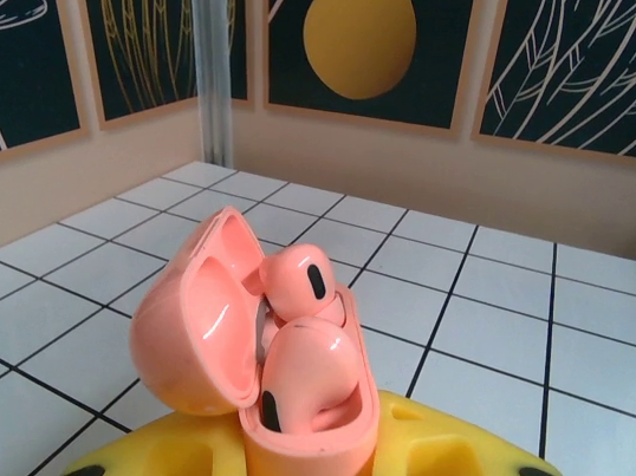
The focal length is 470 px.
In this image, the depth of the point at column 268, row 227 is roughly 629 millimetres.
For the point at column 57, row 60 versus the open charging case near column 194, row 333, closer to the camera is the open charging case near column 194, row 333.
The distance from the open charging case near column 194, row 333 to the point at column 268, row 227 is 571 millimetres.
Measured from the camera, the point at column 82, row 167 is 628 millimetres away.
The camera sees the point at column 110, row 84 at a depth of 640 millimetres.
The point at column 410, row 228 appears at a camera distance of 647 millimetres.
The segment joining the point at column 82, row 167 and the point at column 411, row 392 has a length of 521 millimetres.
The point at column 323, row 238 lies at a distance from the point at column 57, row 60 of about 396 millimetres.
